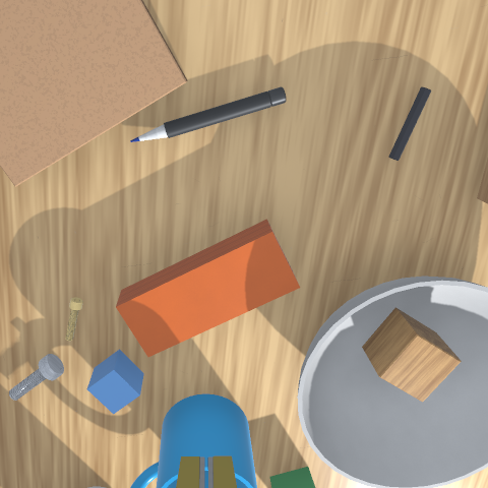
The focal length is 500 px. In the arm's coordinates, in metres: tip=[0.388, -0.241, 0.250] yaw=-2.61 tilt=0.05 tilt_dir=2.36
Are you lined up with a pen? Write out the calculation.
Pen: pixel (216, 115)
Going straight down, the gripper lands at: (201, 218)
Error right in the image: about 0.011 m
Error up in the image: about 0.072 m
Image right, in the arm's axes = (cos(yaw), sin(yaw)) = (cos(-2.61), sin(-2.61)) = (-0.862, -0.507)
Image up, in the arm's axes = (-sin(yaw), cos(yaw)) = (0.507, -0.862)
Move = error right * image right + error up * image up = 0.011 * (-0.862, -0.507) + 0.072 * (0.507, -0.862) = (0.027, -0.068) m
New position = tip + move = (0.388, -0.241) + (0.027, -0.068) = (0.415, -0.309) m
Distance to move = sqrt(0.027^2 + (-0.068)^2) = 0.073 m
Lined up (within 0.02 m)? 0.073 >= 0.02, so no
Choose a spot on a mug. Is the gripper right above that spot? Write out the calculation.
Mug: pixel (202, 437)
Going straight down, the gripper lands at: (201, 218)
Error right in the image: about -0.001 m
Error up in the image: about -0.148 m
Image right, in the arm's axes = (cos(yaw), sin(yaw)) = (cos(-2.61), sin(-2.61)) = (-0.862, -0.507)
Image up, in the arm's axes = (-sin(yaw), cos(yaw)) = (0.507, -0.862)
Move = error right * image right + error up * image up = -0.001 * (-0.862, -0.507) + (-0.148) * (0.507, -0.862) = (-0.074, 0.128) m
New position = tip + move = (0.388, -0.241) + (-0.074, 0.128) = (0.314, -0.113) m
Distance to move = sqrt((-0.074)^2 + 0.128^2) = 0.148 m
Lined up (within 0.02 m)? 0.148 >= 0.02, so no
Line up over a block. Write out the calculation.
Block: pixel (206, 289)
Going straight down, the gripper lands at: (201, 218)
Error right in the image: about 0.003 m
Error up in the image: about -0.041 m
Image right, in the arm's axes = (cos(yaw), sin(yaw)) = (cos(-2.61), sin(-2.61)) = (-0.862, -0.507)
Image up, in the arm's axes = (-sin(yaw), cos(yaw)) = (0.507, -0.862)
Move = error right * image right + error up * image up = 0.003 * (-0.862, -0.507) + (-0.041) * (0.507, -0.862) = (-0.023, 0.034) m
New position = tip + move = (0.388, -0.241) + (-0.023, 0.034) = (0.365, -0.207) m
Distance to move = sqrt((-0.023)^2 + 0.034^2) = 0.041 m
Lined up already (within 0.02 m)? 0.041 >= 0.02, so no
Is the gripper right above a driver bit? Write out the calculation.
Driver bit: pixel (410, 123)
Going straight down, the gripper lands at: (201, 218)
Error right in the image: about 0.137 m
Error up in the image: about 0.064 m
Image right, in the arm's axes = (cos(yaw), sin(yaw)) = (cos(-2.61), sin(-2.61)) = (-0.862, -0.507)
Image up, in the arm's axes = (-sin(yaw), cos(yaw)) = (0.507, -0.862)
Move = error right * image right + error up * image up = 0.137 * (-0.862, -0.507) + 0.064 * (0.507, -0.862) = (-0.086, -0.125) m
New position = tip + move = (0.388, -0.241) + (-0.086, -0.125) = (0.302, -0.366) m
Distance to move = sqrt((-0.086)^2 + (-0.125)^2) = 0.152 m
Lined up (within 0.02 m)? 0.152 >= 0.02, so no
